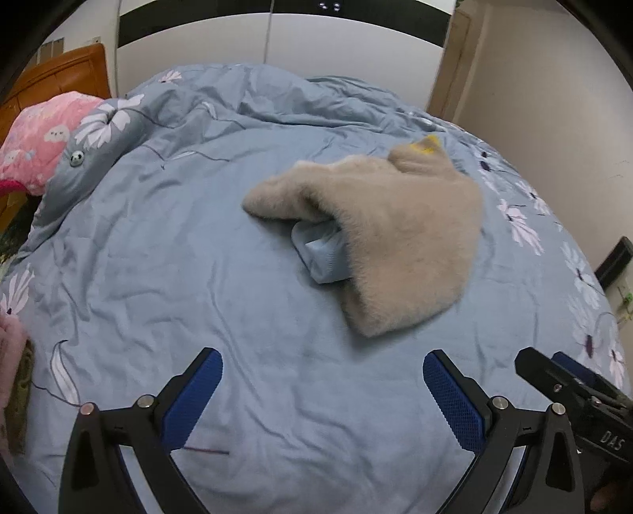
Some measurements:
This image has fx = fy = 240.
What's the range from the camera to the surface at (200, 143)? ~15.3 in
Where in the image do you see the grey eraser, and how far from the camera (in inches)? not in this picture
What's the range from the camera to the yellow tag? ~16.0 in
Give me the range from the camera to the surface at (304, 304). ~9.4 in
